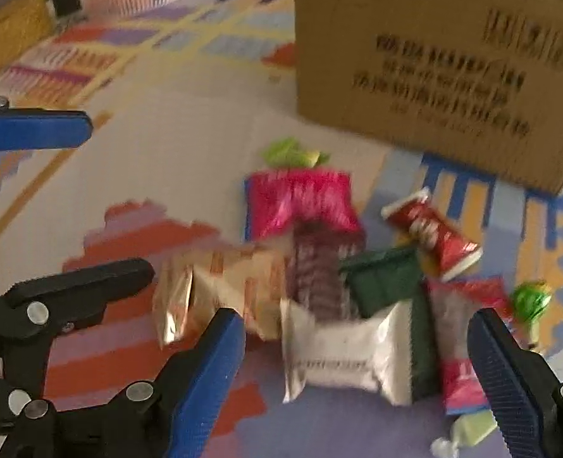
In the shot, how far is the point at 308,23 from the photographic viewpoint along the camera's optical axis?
0.249 m

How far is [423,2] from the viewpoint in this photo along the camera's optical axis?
193mm

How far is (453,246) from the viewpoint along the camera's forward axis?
213 millimetres

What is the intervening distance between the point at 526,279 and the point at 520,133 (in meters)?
0.099

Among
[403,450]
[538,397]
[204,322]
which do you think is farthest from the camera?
[204,322]

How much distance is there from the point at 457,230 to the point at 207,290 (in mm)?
149

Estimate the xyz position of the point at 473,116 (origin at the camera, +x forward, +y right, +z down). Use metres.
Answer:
(0.233, 0.128, -0.076)

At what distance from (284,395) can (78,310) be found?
118mm

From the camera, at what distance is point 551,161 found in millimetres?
221

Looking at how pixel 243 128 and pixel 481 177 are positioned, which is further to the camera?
pixel 243 128

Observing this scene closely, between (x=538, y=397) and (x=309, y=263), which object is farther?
(x=309, y=263)

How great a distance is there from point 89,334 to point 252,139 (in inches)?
7.71

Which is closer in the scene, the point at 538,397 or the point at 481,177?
the point at 538,397

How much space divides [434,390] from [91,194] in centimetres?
28.8

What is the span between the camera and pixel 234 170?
29.7cm

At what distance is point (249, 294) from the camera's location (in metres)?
0.196

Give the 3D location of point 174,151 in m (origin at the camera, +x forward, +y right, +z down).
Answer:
(0.320, -0.093, -0.064)

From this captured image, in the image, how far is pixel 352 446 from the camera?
16.7 centimetres

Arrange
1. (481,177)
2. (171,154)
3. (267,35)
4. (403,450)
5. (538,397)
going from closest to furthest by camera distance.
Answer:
(538,397)
(403,450)
(481,177)
(171,154)
(267,35)

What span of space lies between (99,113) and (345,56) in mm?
274

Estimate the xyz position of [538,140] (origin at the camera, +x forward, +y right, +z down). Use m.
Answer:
(0.217, 0.171, -0.059)

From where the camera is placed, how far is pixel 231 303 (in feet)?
0.616

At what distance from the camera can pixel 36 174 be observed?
32.9 centimetres
